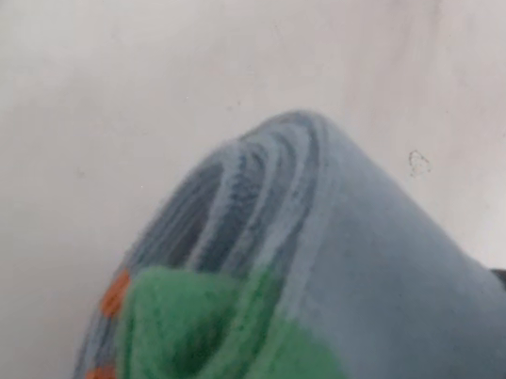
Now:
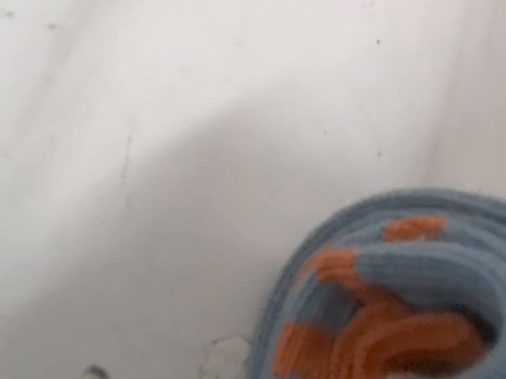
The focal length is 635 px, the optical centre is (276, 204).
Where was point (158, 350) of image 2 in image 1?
out of view
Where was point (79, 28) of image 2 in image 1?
out of view
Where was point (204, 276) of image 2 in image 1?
out of view
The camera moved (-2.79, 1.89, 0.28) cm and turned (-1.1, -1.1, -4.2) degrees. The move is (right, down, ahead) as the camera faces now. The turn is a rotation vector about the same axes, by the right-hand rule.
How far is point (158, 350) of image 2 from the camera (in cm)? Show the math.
In image 1: out of view, so can't triangulate
Depth ≈ 10.4 cm
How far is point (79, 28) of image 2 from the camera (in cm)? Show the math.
In image 1: out of view, so can't triangulate
Depth ≈ 10.1 cm
